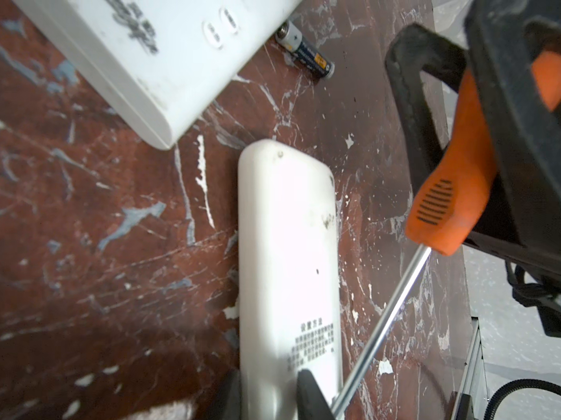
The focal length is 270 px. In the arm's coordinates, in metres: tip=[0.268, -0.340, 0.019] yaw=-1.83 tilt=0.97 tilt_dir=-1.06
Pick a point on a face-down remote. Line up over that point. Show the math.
Face-down remote: pixel (287, 266)
Where the gripper would land: (265, 388)
Error right in the image ~ 0.005 m
Error up in the image ~ 0.040 m
Image right, in the arm's axes = (cos(yaw), sin(yaw)) = (cos(-1.83), sin(-1.83)) = (-0.256, -0.967)
Image up, in the arm's axes = (-sin(yaw), cos(yaw)) = (0.967, -0.256)
Move = error right * image right + error up * image up = 0.005 * (-0.256, -0.967) + 0.040 * (0.967, -0.256) = (0.037, -0.015) m
Goal = tip + move = (0.268, -0.340) + (0.037, -0.015) = (0.305, -0.355) m
Distance to move = sqrt(0.037**2 + (-0.015)**2) = 0.040 m
Lined up before moving (within 0.02 m)? 0.040 >= 0.02, so no
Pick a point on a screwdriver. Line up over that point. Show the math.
Screwdriver: pixel (451, 196)
Where the gripper would land: (265, 388)
Error right in the image ~ 0.043 m
Error up in the image ~ 0.063 m
Image right, in the arm's axes = (cos(yaw), sin(yaw)) = (cos(-1.83), sin(-1.83)) = (-0.256, -0.967)
Image up, in the arm's axes = (-sin(yaw), cos(yaw)) = (0.967, -0.256)
Move = error right * image right + error up * image up = 0.043 * (-0.256, -0.967) + 0.063 * (0.967, -0.256) = (0.050, -0.058) m
Goal = tip + move = (0.268, -0.340) + (0.050, -0.058) = (0.318, -0.398) m
Distance to move = sqrt(0.050**2 + (-0.058)**2) = 0.077 m
Lined up before moving (within 0.02 m)? 0.077 >= 0.02, so no
